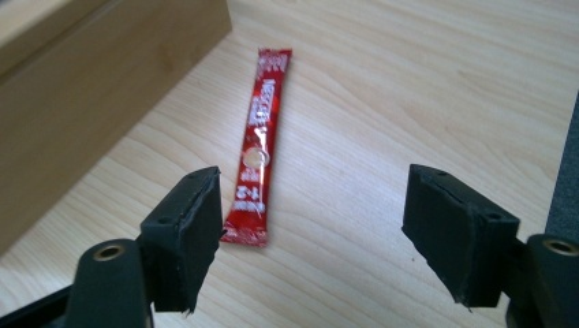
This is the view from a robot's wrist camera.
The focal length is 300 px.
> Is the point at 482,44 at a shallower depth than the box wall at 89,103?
No.
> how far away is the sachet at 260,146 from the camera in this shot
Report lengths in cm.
18.8 centimeters.
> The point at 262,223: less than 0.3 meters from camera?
Yes.
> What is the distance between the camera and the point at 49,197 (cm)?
17.8 centimeters.
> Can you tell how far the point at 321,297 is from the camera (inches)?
6.3 inches.
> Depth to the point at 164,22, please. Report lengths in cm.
19.2 centimeters.
